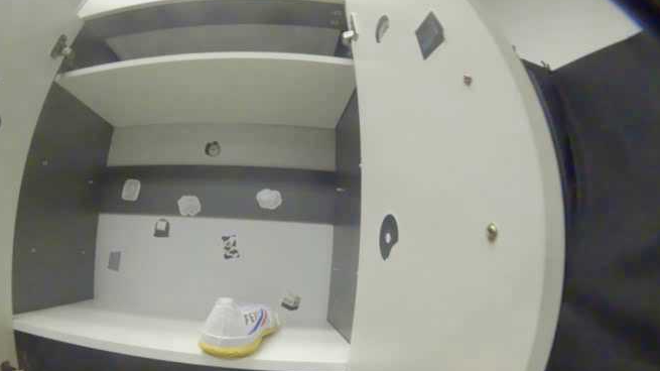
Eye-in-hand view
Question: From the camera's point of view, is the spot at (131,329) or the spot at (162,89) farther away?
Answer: The spot at (162,89) is the farther one.

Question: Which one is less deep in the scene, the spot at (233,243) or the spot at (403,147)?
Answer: That would be the spot at (403,147).

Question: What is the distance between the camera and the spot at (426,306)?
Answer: Roughly 18.9 cm.

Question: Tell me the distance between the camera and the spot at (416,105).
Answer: Looks like 24.4 cm.

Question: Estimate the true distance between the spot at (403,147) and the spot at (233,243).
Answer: It's about 46.0 cm.

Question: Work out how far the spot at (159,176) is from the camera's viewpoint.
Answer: About 62.6 cm.

